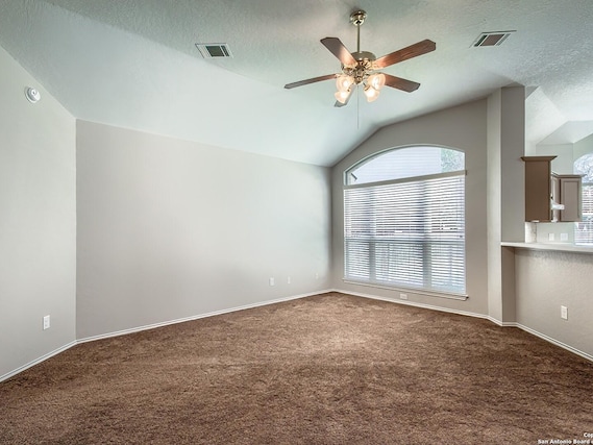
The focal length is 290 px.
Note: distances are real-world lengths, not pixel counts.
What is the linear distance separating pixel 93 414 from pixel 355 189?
4.95 m

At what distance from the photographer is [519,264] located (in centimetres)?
375

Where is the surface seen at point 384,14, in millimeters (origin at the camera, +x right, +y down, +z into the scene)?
(707, -1687, 2391)

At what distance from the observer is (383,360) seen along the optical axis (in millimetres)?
2797

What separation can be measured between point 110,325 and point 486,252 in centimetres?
496

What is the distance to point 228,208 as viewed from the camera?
14.9ft

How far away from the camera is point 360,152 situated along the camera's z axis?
5620mm

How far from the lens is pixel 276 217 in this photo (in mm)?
5200

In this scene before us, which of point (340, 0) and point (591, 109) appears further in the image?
point (591, 109)

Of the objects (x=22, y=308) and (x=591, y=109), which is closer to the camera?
(x=22, y=308)

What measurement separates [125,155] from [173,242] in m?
1.23

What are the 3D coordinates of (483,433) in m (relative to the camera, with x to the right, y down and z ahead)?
(1.12, 1.26, 1.78)

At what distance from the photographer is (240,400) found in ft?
6.97

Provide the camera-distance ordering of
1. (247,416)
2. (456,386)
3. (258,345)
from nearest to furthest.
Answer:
(247,416) → (456,386) → (258,345)

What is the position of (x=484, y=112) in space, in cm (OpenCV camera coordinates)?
(262, -154, 414)

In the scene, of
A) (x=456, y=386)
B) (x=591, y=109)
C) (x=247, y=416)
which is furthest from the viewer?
(x=591, y=109)

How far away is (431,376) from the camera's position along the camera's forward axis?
2.47 metres

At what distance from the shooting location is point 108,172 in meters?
3.49

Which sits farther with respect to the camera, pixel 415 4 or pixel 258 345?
pixel 258 345

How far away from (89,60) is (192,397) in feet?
10.3

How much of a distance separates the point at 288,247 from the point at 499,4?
411 centimetres

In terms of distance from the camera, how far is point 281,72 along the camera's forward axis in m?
3.31

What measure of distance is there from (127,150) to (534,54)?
4.60 m
